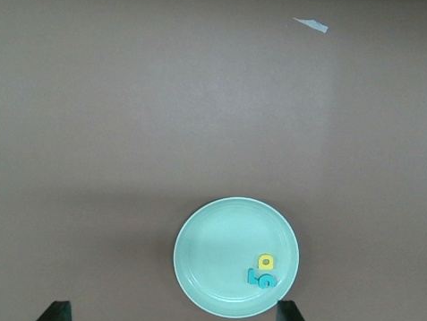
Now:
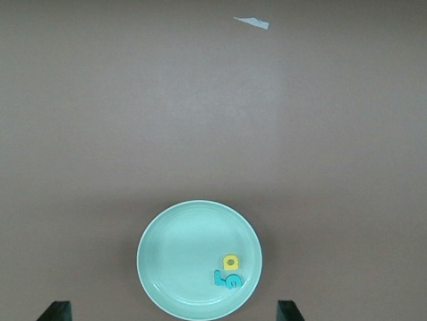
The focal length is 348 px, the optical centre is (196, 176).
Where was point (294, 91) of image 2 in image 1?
[345, 97]
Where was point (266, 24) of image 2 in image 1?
[325, 28]
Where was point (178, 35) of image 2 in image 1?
[235, 30]
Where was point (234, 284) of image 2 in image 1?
[267, 284]
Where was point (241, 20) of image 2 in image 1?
[300, 21]
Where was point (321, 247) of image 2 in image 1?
[357, 255]
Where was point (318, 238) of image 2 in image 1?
[354, 245]
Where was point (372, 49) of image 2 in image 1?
out of view
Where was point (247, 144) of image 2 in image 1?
[293, 146]
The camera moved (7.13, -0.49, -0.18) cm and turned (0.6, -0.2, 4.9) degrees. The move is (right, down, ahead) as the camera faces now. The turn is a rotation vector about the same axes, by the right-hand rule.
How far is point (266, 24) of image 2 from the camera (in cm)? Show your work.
In image 1: (325, 28)
Lens distortion: small
Corrected for the turn = (325, 28) rotated by (-0.6, 0.2, -4.9) degrees = (313, 22)
Parallax in x = 313 - 266 = 47 px
Pixels from centre = 313 - 196 = 117 px
Depth = (focal length × move right - pixels from centre × move ahead) / parallax = (348 × 7.13 - 117 × (-0.18)) / 47 = (2481.24 - (-21.06)) / 47 = 2502.3 / 47 = 53.2 cm
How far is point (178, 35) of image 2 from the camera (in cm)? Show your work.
In image 1: (235, 30)
Lens distortion: small
Corrected for the turn = (235, 30) rotated by (-0.6, 0.2, -4.9) degrees = (224, 31)
Parallax in x = 224 - 178 = 46 px
Pixels from centre = 224 - 196 = 28 px
Depth = (focal length × move right - pixels from centre × move ahead) / parallax = (348 × 7.13 - 28 × (-0.18)) / 46 = (2481.24 - (-5.04)) / 46 = 2486.28 / 46 = 54.0 cm
